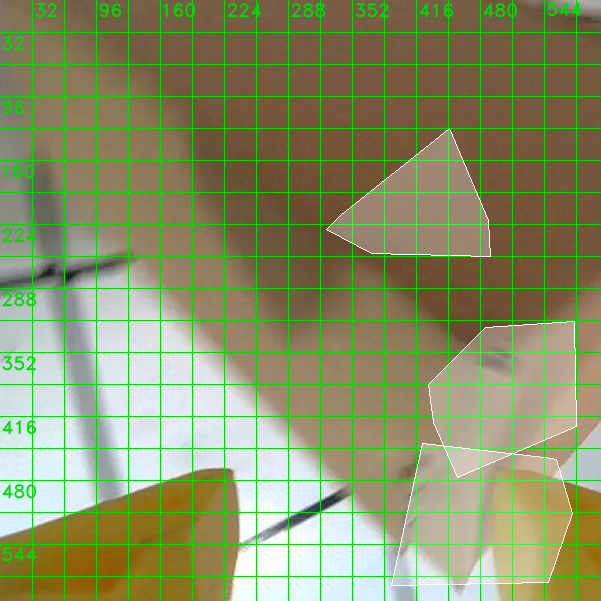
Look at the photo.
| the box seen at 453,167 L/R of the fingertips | right |
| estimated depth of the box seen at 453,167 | 117 mm |
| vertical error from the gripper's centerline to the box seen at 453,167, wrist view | 37 mm up |
